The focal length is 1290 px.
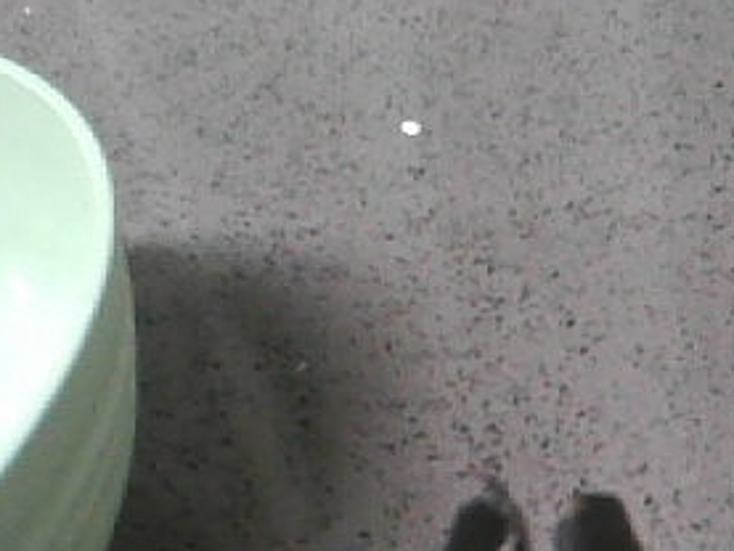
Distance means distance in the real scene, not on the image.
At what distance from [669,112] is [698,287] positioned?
0.077 metres

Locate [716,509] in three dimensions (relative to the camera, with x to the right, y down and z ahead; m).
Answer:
(0.077, 0.052, 0.280)

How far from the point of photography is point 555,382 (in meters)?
0.317

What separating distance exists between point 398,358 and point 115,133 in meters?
0.150

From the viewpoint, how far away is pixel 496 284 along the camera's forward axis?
34.6cm

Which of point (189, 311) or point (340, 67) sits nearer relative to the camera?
point (189, 311)

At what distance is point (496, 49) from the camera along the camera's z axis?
1.403 ft

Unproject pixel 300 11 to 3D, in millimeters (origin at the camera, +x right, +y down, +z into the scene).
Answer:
(-23, -94, 468)

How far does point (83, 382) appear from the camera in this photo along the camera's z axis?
0.220m

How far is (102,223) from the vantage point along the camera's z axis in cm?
23.9

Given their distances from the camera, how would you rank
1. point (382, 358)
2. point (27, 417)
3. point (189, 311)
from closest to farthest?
point (27, 417)
point (382, 358)
point (189, 311)

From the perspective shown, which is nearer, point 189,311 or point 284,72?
point 189,311

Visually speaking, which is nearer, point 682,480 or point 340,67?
point 682,480

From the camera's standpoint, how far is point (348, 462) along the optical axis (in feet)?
1.023

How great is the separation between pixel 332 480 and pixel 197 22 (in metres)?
0.223

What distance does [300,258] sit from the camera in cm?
37.0

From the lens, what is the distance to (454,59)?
427 mm

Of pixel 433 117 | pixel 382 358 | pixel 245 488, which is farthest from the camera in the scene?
pixel 433 117

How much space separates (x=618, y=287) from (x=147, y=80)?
195 mm

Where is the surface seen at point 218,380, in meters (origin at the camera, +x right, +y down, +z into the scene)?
(-0.038, 0.027, 0.342)

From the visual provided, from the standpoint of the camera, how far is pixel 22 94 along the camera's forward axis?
0.917ft

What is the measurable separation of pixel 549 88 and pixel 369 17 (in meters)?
0.082
